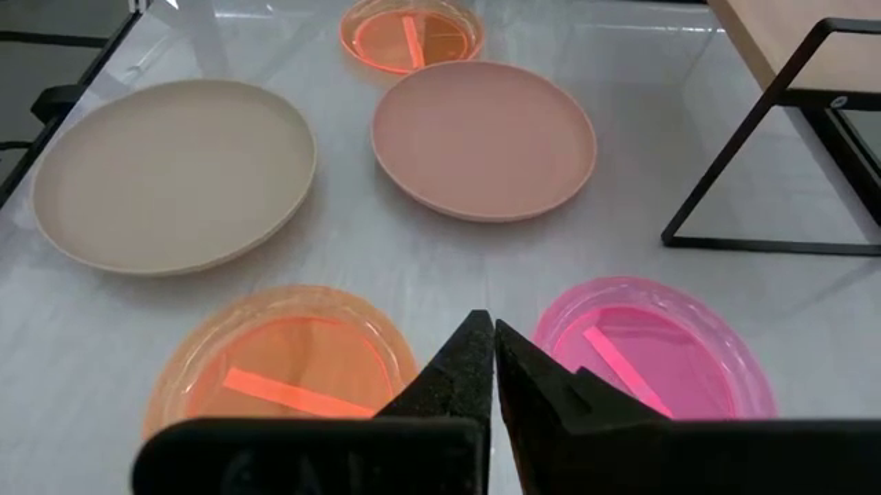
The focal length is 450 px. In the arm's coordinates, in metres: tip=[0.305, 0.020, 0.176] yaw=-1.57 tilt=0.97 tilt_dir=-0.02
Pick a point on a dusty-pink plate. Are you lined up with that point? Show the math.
Dusty-pink plate: pixel (485, 138)
Spot straight below the gripper: (451, 462)
Error right in the image ≈ 0.032 m
Error up in the image ≈ 0.267 m
Image right, in the arm's axes = (cos(yaw), sin(yaw)) = (cos(-1.57), sin(-1.57)) = (0.001, -1.000)
Image up, in the arm's axes = (-sin(yaw), cos(yaw)) = (1.000, 0.001)
Move = error right * image right + error up * image up = 0.032 * (0.001, -1.000) + 0.267 * (1.000, 0.001) = (0.267, -0.032) m
Target = tip + move = (0.305, 0.020) + (0.267, -0.032) = (0.572, -0.012) m
Length of the move = sqrt(0.267^2 + (-0.032)^2) = 0.269 m
Lined up (within 0.02 m)? 0.269 >= 0.02, so no
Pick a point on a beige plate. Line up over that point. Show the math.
Beige plate: pixel (172, 180)
Spot straight below the gripper: (451, 462)
Error right in the image ≈ -0.218 m
Error up in the image ≈ 0.195 m
Image right, in the arm's axes = (cos(yaw), sin(yaw)) = (cos(-1.57), sin(-1.57)) = (0.001, -1.000)
Image up, in the arm's axes = (-sin(yaw), cos(yaw)) = (1.000, 0.001)
Move = error right * image right + error up * image up = -0.218 * (0.001, -1.000) + 0.195 * (1.000, 0.001) = (0.195, 0.218) m
Target = tip + move = (0.305, 0.020) + (0.195, 0.218) = (0.500, 0.238) m
Length of the move = sqrt(0.195^2 + 0.218^2) = 0.292 m
Already lined up (within 0.02 m)? 0.292 >= 0.02, so no
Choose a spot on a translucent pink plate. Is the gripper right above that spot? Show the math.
Translucent pink plate: pixel (625, 329)
Spot straight below the gripper: (451, 462)
Error right in the image ≈ 0.122 m
Error up in the image ≈ 0.086 m
Image right, in the arm's axes = (cos(yaw), sin(yaw)) = (cos(-1.57), sin(-1.57)) = (0.001, -1.000)
Image up, in the arm's axes = (-sin(yaw), cos(yaw)) = (1.000, 0.001)
Move = error right * image right + error up * image up = 0.122 * (0.001, -1.000) + 0.086 * (1.000, 0.001) = (0.086, -0.122) m
Target = tip + move = (0.305, 0.020) + (0.086, -0.122) = (0.391, -0.102) m
Length of the move = sqrt(0.086^2 + (-0.122)^2) = 0.149 m
Lined up (within 0.02 m)? 0.149 >= 0.02, so no
